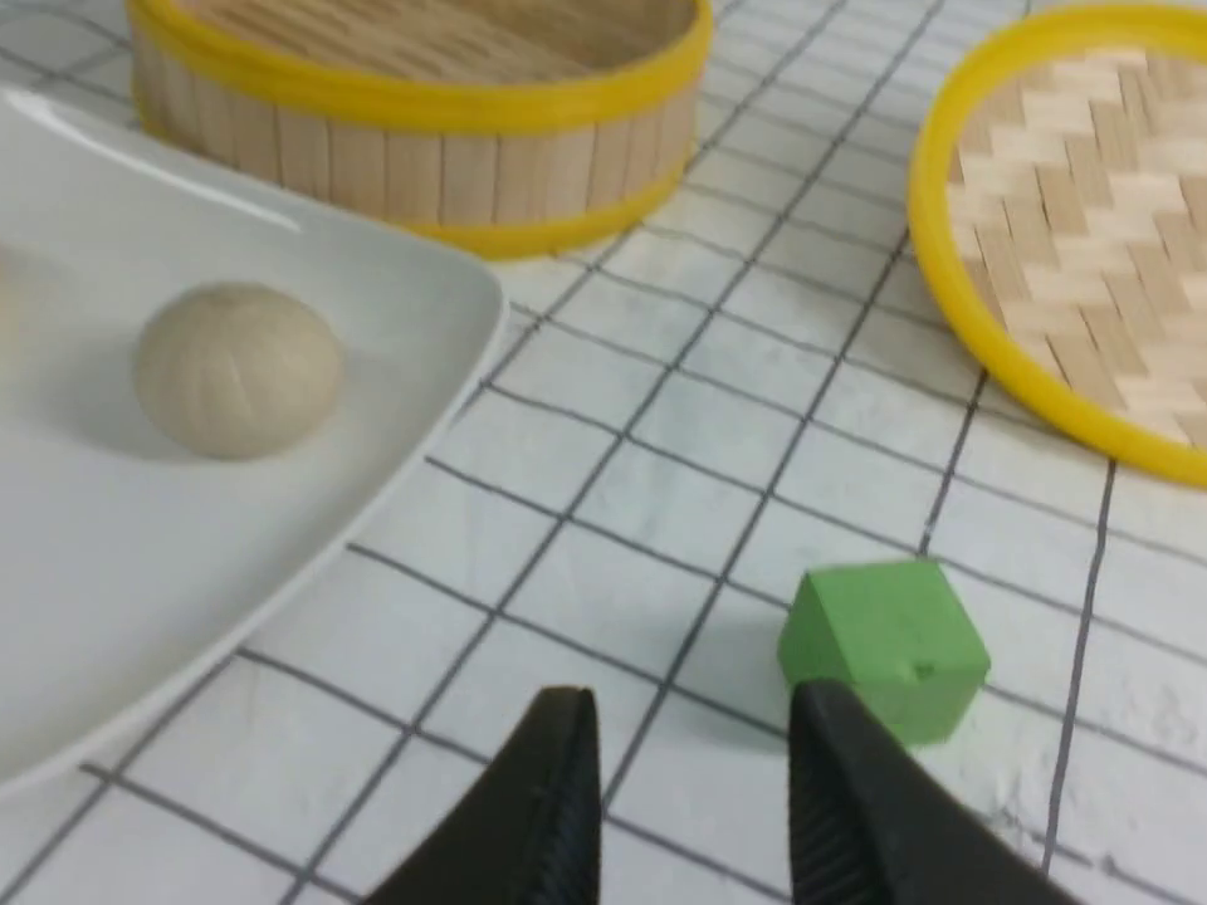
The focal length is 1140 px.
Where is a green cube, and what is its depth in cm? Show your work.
Position in the image: (881, 636)
Edges: (797, 592), (980, 684)
Apparent size = √((980 − 797)² + (684 − 592)²) = 205 px
Real size ≈ 4.6 cm
Depth = focal length × real size / apparent size = 1140 × 4.6 / 205 = 25.6 cm
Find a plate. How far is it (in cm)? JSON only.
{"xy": [60, 561], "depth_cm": 28.2}
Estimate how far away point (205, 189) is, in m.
0.392
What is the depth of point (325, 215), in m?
0.378
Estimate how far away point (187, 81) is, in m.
0.384
